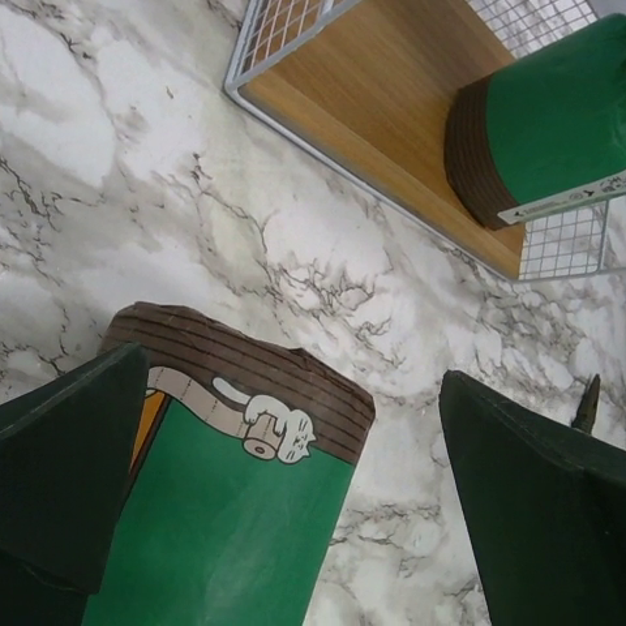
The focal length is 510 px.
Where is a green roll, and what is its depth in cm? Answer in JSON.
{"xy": [573, 127], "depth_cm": 31.4}
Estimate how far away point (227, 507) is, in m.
0.162
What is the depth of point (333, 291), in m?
0.326
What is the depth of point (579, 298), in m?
0.546
